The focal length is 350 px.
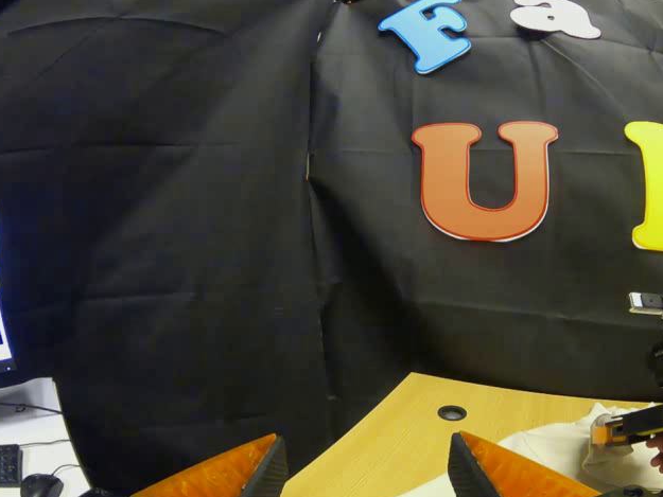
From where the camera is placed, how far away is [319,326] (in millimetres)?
766

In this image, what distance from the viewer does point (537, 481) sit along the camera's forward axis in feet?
0.224

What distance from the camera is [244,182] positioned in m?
0.696

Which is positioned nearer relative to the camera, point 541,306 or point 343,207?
point 541,306

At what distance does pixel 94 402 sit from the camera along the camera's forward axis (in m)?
0.519

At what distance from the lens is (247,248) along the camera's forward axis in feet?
2.291

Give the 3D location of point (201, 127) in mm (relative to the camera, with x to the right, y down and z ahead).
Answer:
(-281, -300, 651)

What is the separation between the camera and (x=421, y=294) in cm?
65.6

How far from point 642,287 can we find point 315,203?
707 millimetres

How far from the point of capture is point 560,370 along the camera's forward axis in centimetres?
49.2

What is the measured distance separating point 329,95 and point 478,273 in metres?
0.580

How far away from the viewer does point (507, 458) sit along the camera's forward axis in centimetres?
8.8

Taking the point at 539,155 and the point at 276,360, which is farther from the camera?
the point at 276,360

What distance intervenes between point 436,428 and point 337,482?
188 millimetres

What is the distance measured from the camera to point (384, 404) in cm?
50.5

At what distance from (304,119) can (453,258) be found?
0.499 meters

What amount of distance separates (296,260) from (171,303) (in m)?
0.289

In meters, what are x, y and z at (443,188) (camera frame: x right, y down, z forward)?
(0.218, -0.142, 0.639)

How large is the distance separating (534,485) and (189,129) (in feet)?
2.547

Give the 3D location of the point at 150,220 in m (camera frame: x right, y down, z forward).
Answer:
(-0.359, -0.074, 0.605)

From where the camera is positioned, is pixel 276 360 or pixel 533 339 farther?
pixel 276 360
